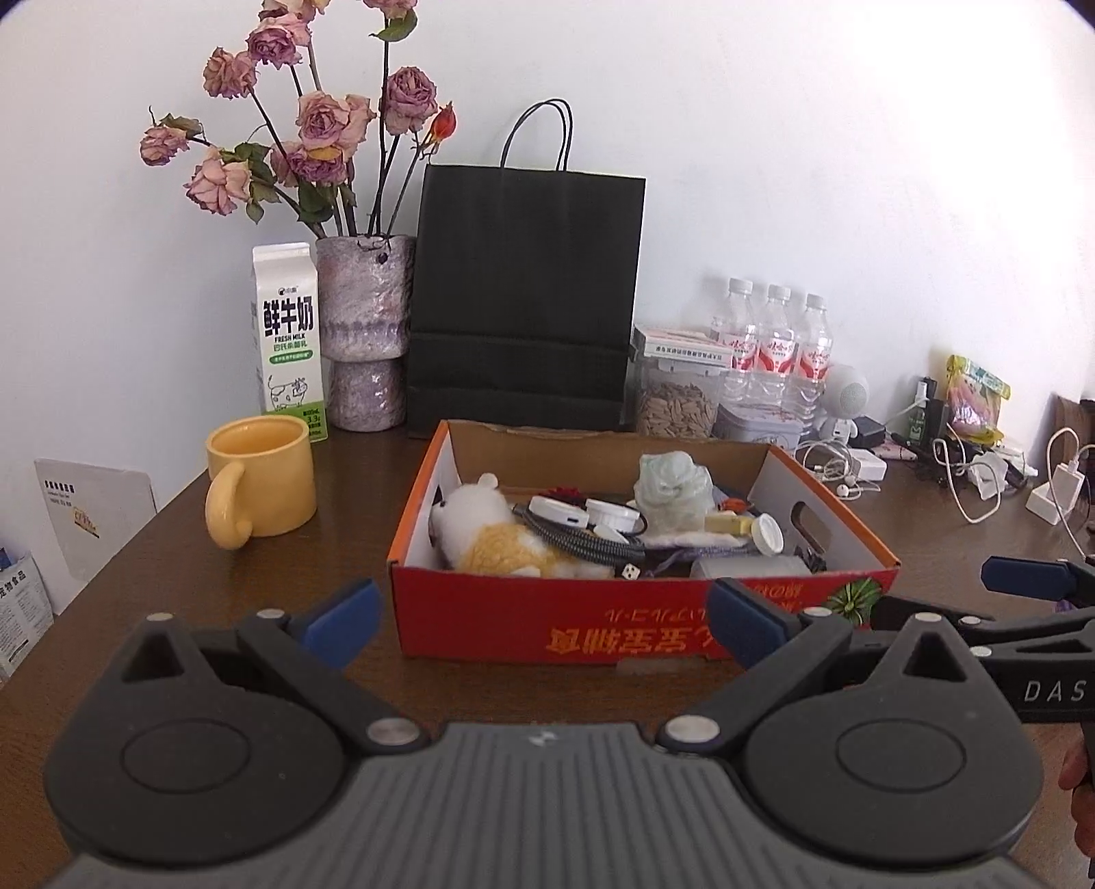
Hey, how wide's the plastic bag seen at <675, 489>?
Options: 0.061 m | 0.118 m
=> 0.061 m
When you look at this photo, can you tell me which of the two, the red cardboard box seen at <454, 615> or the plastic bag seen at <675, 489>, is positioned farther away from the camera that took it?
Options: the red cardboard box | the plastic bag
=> the plastic bag
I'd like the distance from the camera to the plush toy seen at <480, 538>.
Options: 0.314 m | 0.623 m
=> 0.314 m
